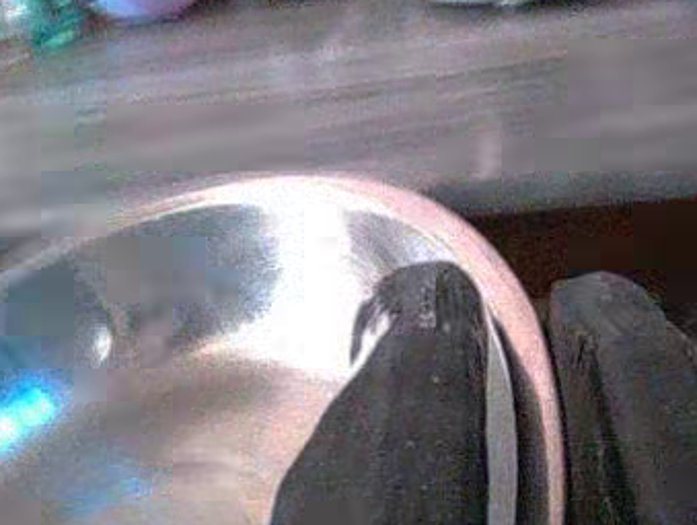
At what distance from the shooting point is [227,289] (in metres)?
0.184

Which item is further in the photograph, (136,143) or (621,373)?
(136,143)

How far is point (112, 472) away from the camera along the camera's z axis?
18.2cm

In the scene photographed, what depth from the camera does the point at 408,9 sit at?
78.2 cm

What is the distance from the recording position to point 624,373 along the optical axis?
7.4 cm

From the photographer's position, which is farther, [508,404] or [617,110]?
[617,110]

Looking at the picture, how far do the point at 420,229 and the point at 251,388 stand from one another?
0.063 m

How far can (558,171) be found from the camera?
0.400m

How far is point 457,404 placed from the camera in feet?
0.238

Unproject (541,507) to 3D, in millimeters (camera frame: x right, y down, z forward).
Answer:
(18, 23, 76)

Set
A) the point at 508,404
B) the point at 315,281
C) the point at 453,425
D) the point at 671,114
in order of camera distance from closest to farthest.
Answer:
the point at 453,425, the point at 508,404, the point at 315,281, the point at 671,114

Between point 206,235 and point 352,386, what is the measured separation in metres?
0.108

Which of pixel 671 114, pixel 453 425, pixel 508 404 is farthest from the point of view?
pixel 671 114

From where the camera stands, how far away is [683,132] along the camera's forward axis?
42.1 cm

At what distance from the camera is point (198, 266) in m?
0.185

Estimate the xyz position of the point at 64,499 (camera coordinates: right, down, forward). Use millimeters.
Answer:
(-60, 50, 183)

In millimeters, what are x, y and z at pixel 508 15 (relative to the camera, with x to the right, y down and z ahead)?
(140, -215, 710)

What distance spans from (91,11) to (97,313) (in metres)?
0.767

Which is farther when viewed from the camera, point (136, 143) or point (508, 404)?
point (136, 143)

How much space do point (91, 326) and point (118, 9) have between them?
72.7 cm

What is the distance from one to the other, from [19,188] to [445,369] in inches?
17.35

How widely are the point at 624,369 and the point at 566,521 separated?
15 millimetres

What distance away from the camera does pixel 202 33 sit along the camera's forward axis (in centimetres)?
78.3
